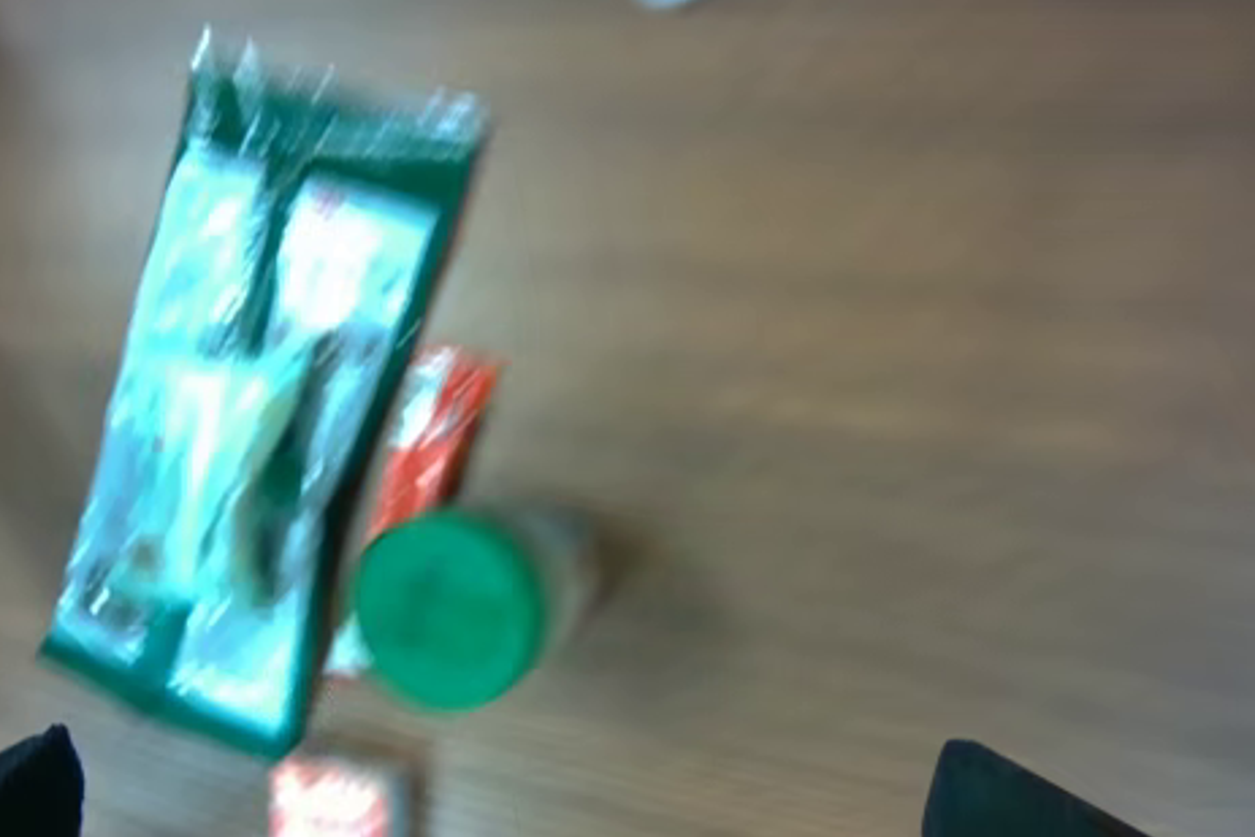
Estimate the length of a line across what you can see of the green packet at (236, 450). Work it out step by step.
Physical size ≈ 29.6 cm
Edge pixels: (157, 719), (342, 92)
Apparent size = √((342 − 157)² + (719 − 92)²) = 654 px
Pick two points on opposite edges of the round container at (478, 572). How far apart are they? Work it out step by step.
Physical size ≈ 6.1 cm
Edge pixels: (468, 510), (485, 702)
Apparent size = √((485 − 468)² + (702 − 510)²) = 193 px
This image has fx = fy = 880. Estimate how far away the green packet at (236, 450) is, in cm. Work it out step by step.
Depth = focal length × physical size / apparent size = 880 × 29.6 / 654 = 39.8 cm
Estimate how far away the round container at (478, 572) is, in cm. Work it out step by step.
Depth = focal length × physical size / apparent size = 880 × 6.1 / 193 = 27.8 cm
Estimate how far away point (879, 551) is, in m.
0.315
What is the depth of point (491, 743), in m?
0.371
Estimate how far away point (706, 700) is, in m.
0.339
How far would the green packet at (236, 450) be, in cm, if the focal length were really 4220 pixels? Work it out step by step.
Depth = focal length × physical size / apparent size = 4220 × 29.6 / 654 = 191.0 cm
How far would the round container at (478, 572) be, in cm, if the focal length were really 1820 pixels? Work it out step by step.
Depth = focal length × physical size / apparent size = 1820 × 6.1 / 193 = 57.5 cm
